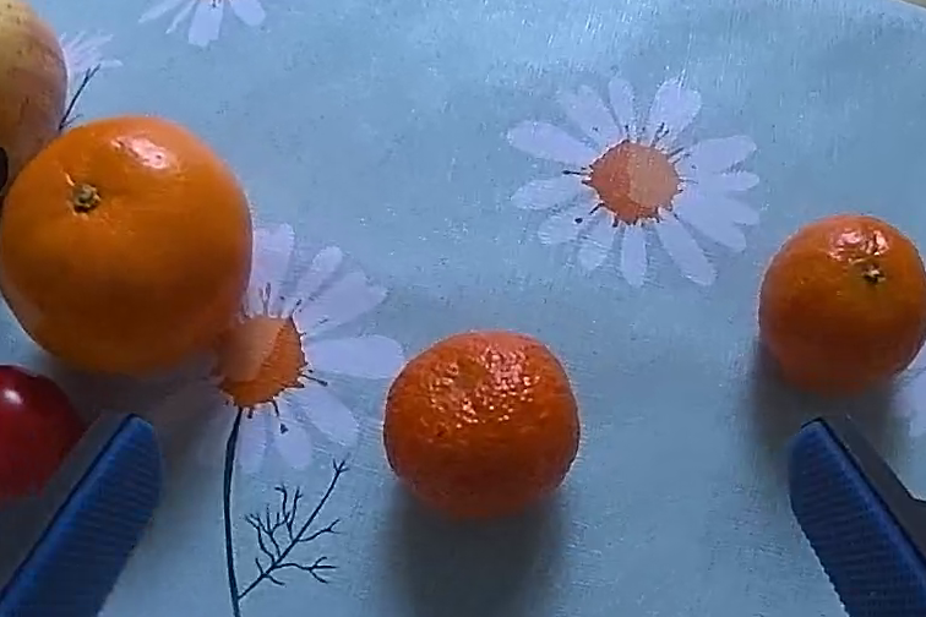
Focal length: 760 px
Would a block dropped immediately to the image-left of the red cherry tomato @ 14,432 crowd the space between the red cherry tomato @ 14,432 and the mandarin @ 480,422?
no

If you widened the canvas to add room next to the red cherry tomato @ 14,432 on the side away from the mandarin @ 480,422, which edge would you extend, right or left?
left

